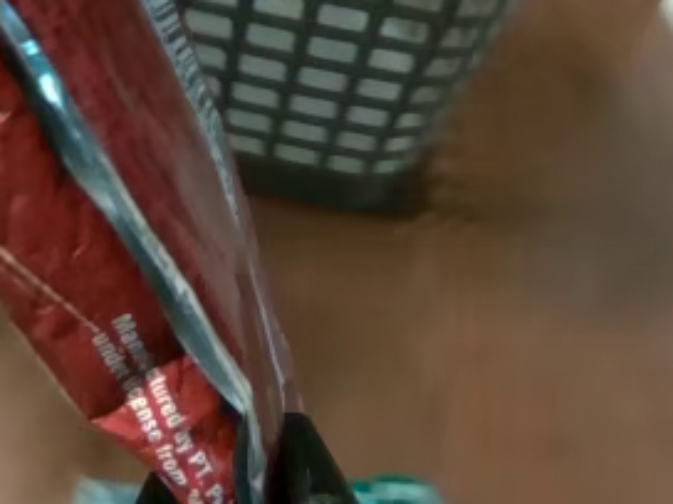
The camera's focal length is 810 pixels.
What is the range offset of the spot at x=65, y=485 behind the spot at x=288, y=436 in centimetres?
30.4 cm
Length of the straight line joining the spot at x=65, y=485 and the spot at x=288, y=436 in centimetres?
34.5 cm
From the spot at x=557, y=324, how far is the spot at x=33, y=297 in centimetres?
52.6 cm
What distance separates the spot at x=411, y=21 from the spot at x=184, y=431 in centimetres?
39.7 cm
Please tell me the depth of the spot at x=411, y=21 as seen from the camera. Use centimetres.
43.9 cm
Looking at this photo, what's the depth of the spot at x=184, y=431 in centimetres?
7.3 cm
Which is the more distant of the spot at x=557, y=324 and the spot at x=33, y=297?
the spot at x=557, y=324
